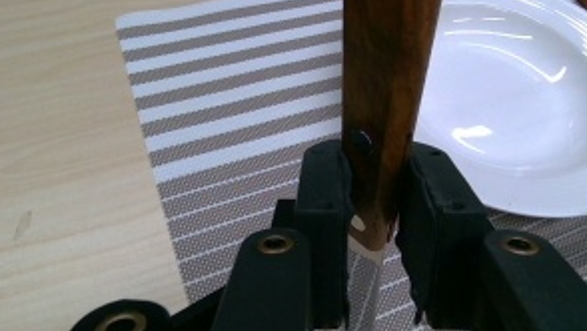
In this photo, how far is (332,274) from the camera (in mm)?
79

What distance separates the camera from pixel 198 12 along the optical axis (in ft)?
1.105

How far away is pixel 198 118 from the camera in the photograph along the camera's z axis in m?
0.282

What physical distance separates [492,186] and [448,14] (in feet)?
0.489

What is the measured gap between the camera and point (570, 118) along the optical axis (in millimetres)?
275

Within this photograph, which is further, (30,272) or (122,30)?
(122,30)

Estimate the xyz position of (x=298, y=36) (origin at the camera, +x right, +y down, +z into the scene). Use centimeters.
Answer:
(0.4, -9.7, 32.5)

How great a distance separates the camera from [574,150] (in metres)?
0.255

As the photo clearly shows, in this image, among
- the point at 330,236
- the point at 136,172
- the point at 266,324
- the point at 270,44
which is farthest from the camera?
the point at 270,44

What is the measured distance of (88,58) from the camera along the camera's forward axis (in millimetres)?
310

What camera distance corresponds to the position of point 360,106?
8.7 centimetres

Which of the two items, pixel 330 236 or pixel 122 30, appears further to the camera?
pixel 122 30

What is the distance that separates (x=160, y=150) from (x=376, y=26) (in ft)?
0.715

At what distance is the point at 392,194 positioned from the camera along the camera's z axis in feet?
0.319

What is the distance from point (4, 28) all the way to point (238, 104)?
0.179 metres

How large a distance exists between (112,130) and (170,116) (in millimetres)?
35

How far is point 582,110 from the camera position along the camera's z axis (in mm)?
273

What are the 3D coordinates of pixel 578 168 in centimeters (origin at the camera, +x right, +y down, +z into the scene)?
(16.7, 0.2, 23.8)

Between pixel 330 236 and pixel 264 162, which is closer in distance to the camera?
pixel 330 236

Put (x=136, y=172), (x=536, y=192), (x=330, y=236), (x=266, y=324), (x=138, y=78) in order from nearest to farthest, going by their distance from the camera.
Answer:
(x=266, y=324) < (x=330, y=236) < (x=536, y=192) < (x=136, y=172) < (x=138, y=78)

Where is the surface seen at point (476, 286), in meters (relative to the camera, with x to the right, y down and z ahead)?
(0.033, 0.022, 0.076)

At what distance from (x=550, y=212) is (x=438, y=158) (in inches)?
6.08

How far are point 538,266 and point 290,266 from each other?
38 millimetres
